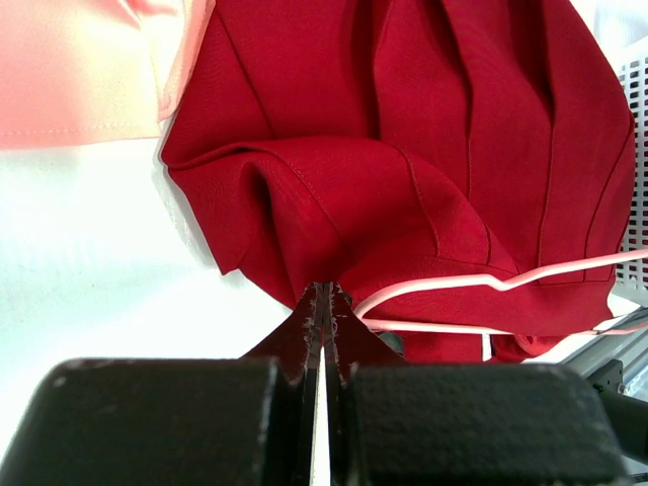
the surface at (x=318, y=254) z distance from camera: 17.0 centimeters.
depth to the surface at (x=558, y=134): 24.2 centimeters.
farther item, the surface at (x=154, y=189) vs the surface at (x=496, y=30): The surface at (x=496, y=30).
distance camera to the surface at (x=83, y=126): 14.4 centimeters.
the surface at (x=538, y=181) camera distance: 24.7 centimeters.
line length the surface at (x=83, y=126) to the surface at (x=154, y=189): 3.6 centimeters.
